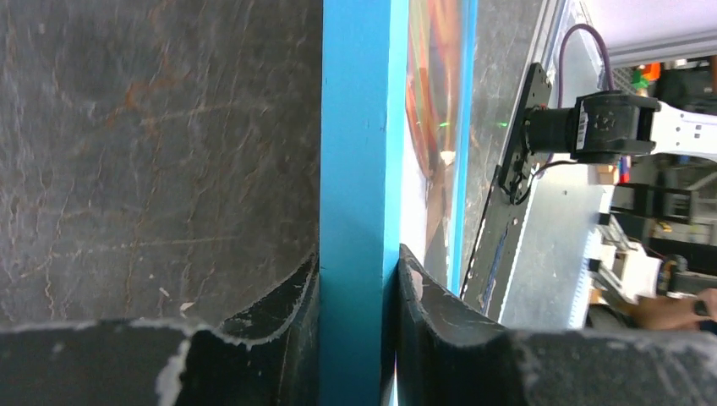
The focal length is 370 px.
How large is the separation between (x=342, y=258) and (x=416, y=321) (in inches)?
1.34

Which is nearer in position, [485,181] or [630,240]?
[485,181]

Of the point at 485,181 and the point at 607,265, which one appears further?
the point at 607,265

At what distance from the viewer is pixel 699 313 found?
0.91 m

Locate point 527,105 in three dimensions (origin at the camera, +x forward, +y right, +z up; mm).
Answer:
(516, 231, 141)

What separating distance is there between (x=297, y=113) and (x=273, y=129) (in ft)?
0.08

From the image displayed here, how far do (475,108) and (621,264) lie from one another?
86.3cm

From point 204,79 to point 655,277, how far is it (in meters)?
1.23

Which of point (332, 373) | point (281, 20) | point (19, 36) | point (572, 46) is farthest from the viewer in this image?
point (572, 46)

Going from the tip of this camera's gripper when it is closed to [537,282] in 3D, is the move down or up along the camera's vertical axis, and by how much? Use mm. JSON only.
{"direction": "down", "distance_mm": 117}

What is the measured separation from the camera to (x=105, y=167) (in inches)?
7.76

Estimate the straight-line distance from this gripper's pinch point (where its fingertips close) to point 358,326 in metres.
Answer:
0.05

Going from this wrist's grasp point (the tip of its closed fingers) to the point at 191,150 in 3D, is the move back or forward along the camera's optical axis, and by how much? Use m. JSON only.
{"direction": "forward", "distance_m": 0.076}

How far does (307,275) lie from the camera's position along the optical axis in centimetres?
10.4

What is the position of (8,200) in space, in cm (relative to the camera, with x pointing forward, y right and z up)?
(17.3, -17.0, 0.2)

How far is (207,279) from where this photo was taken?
242 mm

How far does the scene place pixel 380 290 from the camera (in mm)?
101

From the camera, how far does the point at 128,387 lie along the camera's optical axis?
0.098 feet

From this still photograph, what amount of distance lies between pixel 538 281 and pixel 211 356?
697mm

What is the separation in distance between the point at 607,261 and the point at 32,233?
3.700 ft

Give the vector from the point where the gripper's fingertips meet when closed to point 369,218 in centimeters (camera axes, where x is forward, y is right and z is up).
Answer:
(-4.8, 0.3, 1.5)

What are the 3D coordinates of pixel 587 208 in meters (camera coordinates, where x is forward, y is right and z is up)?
(0.789, 0.485, -0.009)

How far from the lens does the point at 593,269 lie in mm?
852

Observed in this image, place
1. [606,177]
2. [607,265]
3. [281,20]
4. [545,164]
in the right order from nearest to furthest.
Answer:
[281,20] < [545,164] < [606,177] < [607,265]

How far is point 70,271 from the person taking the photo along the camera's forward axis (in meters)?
0.19

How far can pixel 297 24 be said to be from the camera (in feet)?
0.87

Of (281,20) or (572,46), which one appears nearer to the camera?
(281,20)
